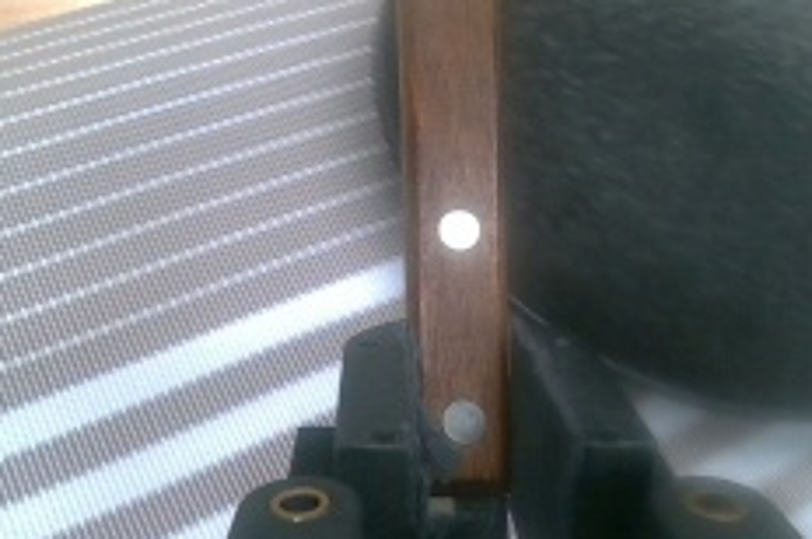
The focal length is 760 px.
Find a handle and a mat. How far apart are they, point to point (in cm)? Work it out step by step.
Handle: at (449, 183), depth ≈ 9.9 cm
Mat: at (131, 257), depth ≈ 20.8 cm
Difference across the image ≈ 7.9 cm
Depth difference = 20.8 - 9.9 = 10.9 cm
Total distance = √(difference across the image² + depth difference²) = √(7.9² + 10.9²) = 13.5 cm
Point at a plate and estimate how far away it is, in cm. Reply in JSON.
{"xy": [764, 169], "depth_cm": 24.0}
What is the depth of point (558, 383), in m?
0.084
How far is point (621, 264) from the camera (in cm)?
21.4
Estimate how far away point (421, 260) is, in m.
0.097
